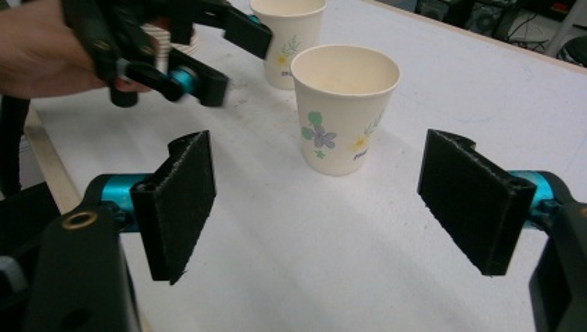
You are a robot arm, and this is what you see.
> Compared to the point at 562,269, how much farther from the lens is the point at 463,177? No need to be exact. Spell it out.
Three centimetres.
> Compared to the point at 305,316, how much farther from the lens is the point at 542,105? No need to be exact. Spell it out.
Fourteen centimetres.
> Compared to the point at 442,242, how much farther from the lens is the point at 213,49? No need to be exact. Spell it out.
Nineteen centimetres.
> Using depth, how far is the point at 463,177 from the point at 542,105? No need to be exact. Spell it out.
Thirty-one centimetres.
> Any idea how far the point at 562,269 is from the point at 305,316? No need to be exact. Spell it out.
Thirteen centimetres.
